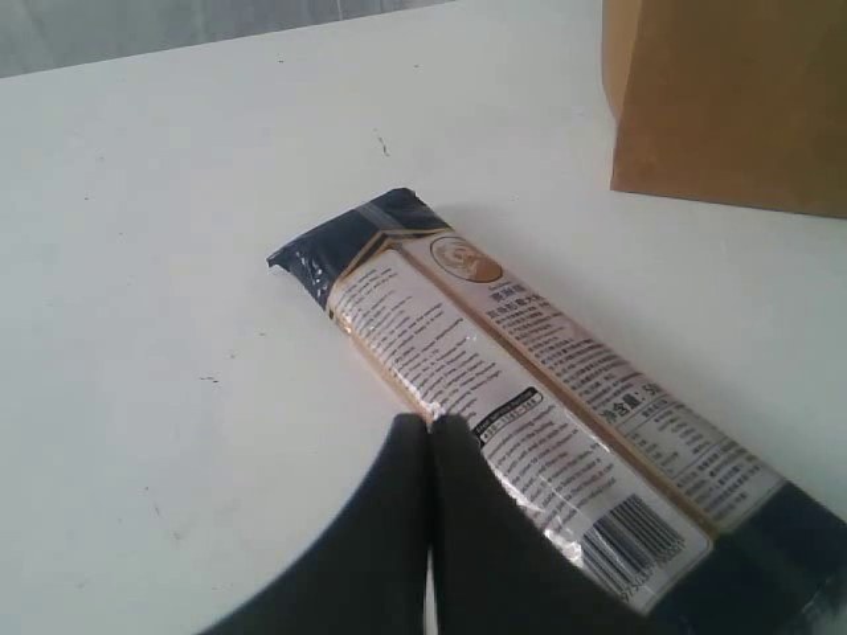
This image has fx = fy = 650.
Query: What is the remaining forward travel for the fingers to reach the noodle packet at (530, 384)?
a) 8.9 centimetres
b) 13.2 centimetres
Result: b) 13.2 centimetres
Query: Is it a move to the right to line the TCP up with the noodle packet at (530, 384)?
a) No
b) Yes
Result: b) Yes
